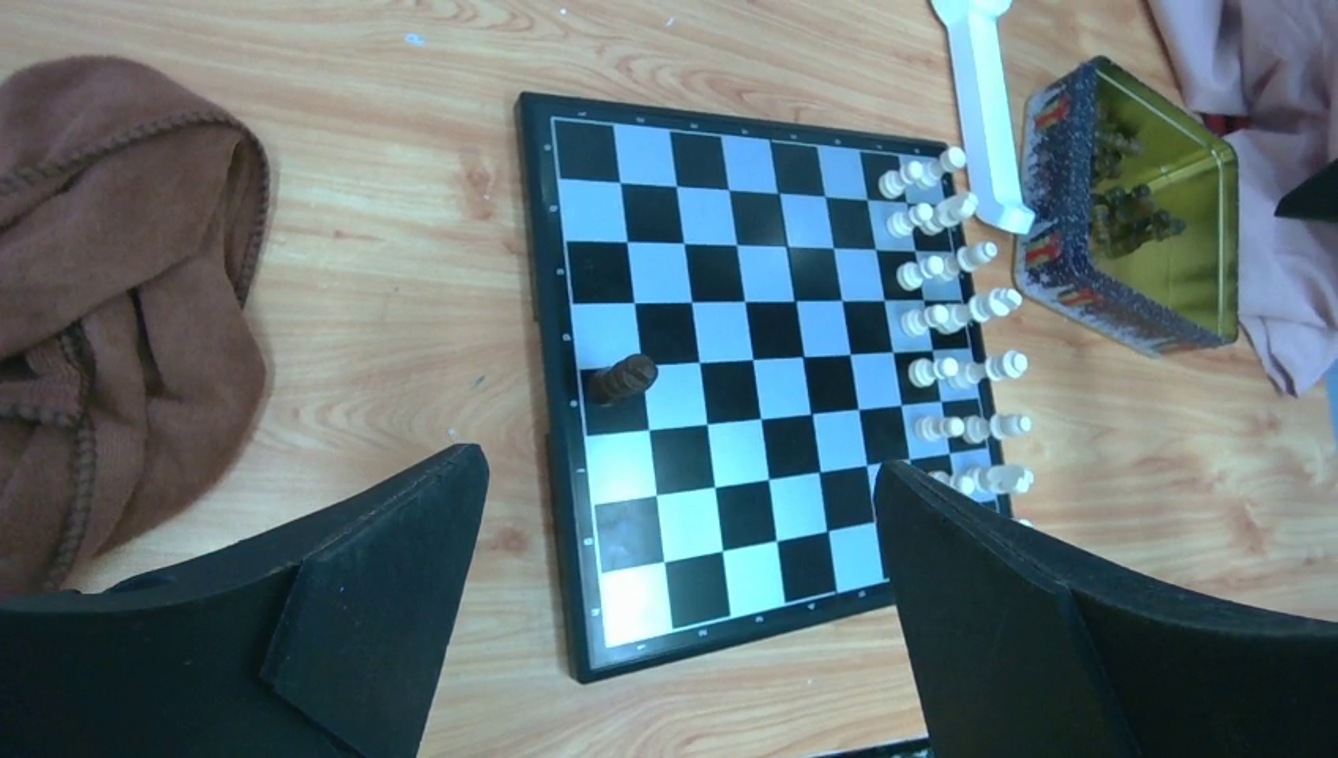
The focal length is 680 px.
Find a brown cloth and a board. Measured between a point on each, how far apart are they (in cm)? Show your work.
Brown cloth: pixel (131, 165), depth ~ 23.7 cm
Board: pixel (717, 256), depth ~ 36.1 cm
Gap in the image plane ~ 21.3 cm
Depth gap = 36.1 - 23.7 = 12.4 cm
Distance = sqrt(gap in the image plane**2 + depth gap**2) = sqrt(21.3**2 + 12.4**2) = 24.6 cm
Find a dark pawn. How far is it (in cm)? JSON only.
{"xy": [625, 379], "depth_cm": 28.2}
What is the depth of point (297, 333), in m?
0.29
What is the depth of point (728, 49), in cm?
40.7
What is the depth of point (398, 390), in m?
0.30
